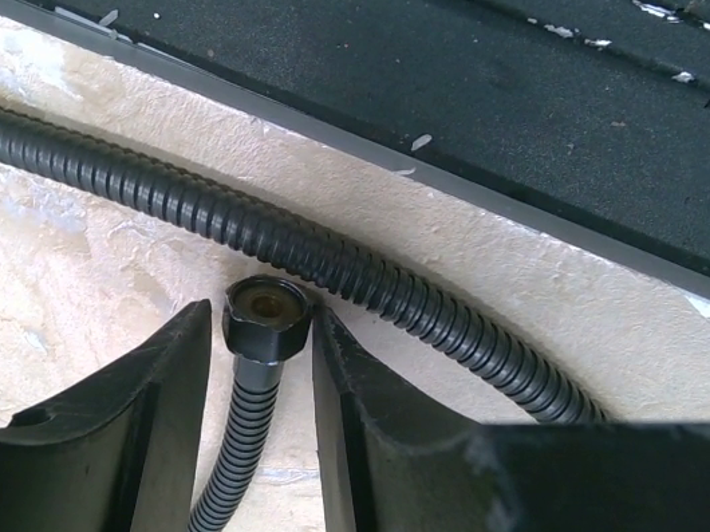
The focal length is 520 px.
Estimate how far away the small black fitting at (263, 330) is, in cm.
13.9
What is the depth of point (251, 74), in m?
0.127
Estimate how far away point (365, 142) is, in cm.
12.8
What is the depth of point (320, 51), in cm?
12.0
